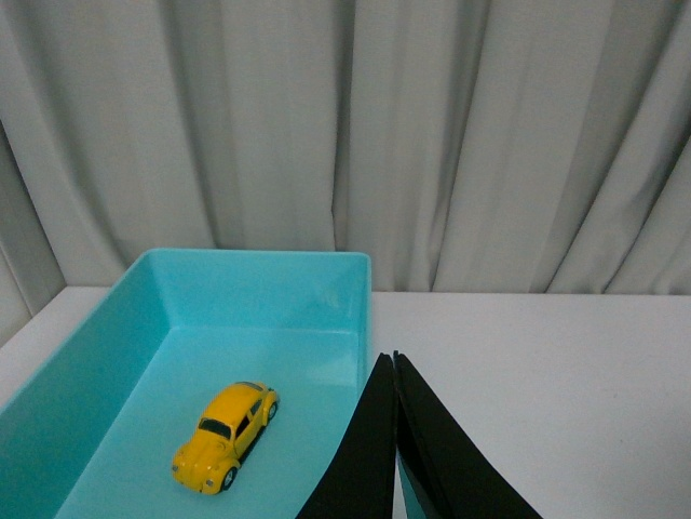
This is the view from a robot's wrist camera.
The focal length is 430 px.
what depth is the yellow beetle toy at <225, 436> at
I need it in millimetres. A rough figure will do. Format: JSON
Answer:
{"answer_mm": 333}
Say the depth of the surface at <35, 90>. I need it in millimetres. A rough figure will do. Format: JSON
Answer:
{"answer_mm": 419}
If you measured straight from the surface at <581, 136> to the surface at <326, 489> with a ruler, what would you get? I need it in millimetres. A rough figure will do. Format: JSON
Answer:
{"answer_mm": 492}
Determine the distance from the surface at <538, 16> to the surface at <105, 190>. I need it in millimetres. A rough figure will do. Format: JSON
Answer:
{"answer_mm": 487}
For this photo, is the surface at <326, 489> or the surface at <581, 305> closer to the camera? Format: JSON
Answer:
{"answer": "surface at <326, 489>"}
